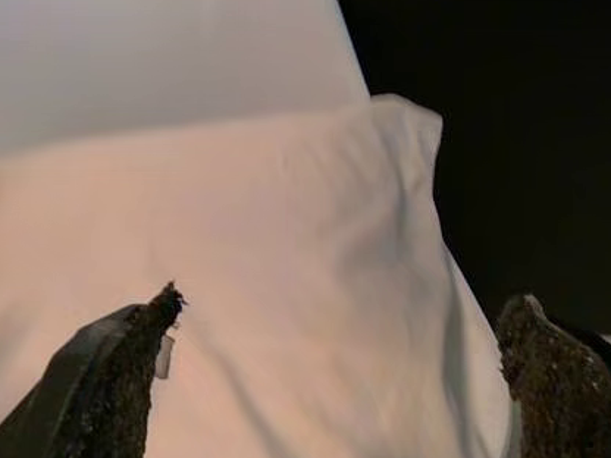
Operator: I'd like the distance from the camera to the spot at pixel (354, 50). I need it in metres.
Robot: Approx. 0.583 m
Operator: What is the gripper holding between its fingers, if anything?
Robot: Nothing that can be seen
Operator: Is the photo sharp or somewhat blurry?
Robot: Somewhat blurry
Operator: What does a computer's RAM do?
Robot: It temporarily stores the data and programs the computer is currently using.
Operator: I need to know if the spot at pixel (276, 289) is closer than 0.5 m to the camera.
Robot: Yes
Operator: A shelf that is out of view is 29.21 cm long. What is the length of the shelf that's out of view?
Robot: 29.21 cm
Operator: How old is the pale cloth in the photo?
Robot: The photo can't show how old the cloth is.
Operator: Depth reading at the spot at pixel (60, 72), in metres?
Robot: Approx. 0.512 m
